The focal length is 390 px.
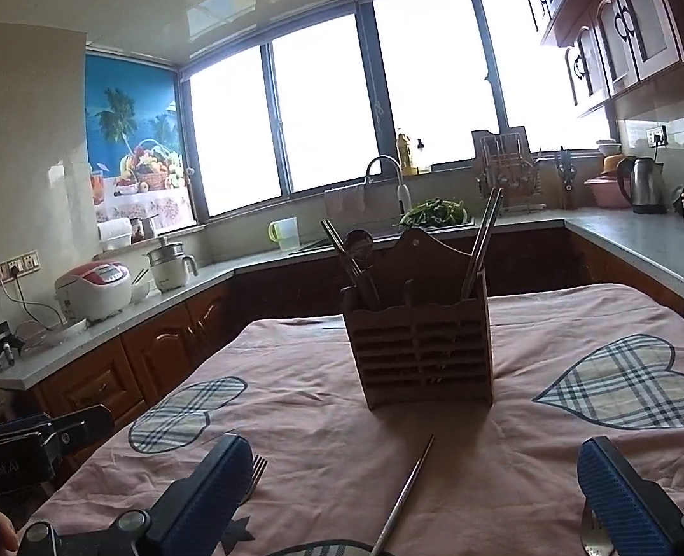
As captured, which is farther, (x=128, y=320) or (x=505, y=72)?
(x=505, y=72)

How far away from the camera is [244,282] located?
5.778 ft

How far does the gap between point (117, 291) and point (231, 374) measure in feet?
3.214

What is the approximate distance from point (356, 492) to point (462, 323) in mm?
186

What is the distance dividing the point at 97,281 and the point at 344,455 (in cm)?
126.9

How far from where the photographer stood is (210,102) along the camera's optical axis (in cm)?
244.1

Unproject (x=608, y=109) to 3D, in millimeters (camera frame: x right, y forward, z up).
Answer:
(1383, 1634, 987)

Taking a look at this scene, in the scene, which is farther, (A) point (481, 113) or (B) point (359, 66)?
(B) point (359, 66)

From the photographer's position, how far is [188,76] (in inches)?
94.30

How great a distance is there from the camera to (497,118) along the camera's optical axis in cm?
190.7

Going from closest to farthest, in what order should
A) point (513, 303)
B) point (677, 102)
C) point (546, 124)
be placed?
point (513, 303)
point (677, 102)
point (546, 124)

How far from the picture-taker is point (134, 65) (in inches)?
78.10

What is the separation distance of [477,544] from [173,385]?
1341 millimetres

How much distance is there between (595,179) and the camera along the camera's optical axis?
4.888 ft

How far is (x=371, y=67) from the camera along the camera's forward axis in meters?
2.067

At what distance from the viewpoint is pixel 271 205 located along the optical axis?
2.331 meters

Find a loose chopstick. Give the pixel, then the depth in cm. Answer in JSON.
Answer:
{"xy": [381, 542], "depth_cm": 22.3}

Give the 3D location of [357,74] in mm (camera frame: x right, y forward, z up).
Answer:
(47, 2119, 1219)
